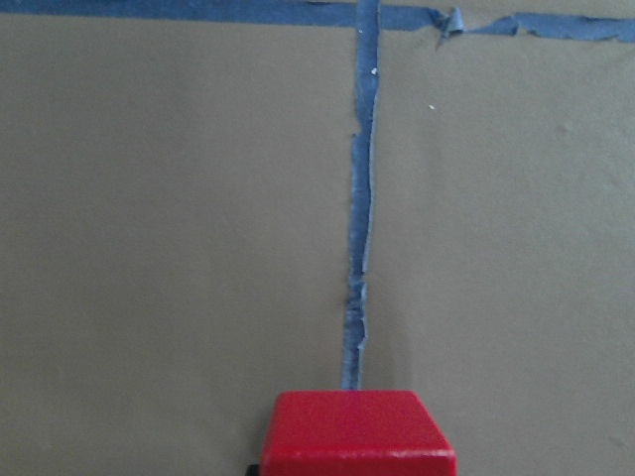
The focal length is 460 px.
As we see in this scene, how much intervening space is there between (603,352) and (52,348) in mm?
216

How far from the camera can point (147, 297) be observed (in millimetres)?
178

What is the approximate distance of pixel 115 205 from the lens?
0.585 ft

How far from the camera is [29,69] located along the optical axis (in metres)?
0.178

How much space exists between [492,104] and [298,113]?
7.8 cm

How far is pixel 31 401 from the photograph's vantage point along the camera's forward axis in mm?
175

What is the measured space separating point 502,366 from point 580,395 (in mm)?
34

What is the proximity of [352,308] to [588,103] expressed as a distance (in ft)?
0.416

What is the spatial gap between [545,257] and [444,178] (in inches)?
2.03

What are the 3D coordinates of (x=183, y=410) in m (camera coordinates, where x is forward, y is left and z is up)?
(0.177, 0.052, -0.065)

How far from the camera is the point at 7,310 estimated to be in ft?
0.576

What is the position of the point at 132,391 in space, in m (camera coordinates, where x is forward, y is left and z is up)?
(0.176, 0.071, -0.058)

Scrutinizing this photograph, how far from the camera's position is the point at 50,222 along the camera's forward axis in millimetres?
177

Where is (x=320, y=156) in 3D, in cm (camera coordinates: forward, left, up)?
(18.2, -0.1, 3.3)

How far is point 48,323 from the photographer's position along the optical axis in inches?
6.93

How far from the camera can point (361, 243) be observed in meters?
0.181

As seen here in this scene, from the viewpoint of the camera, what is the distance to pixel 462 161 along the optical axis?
0.184 meters

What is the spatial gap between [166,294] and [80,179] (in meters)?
0.055
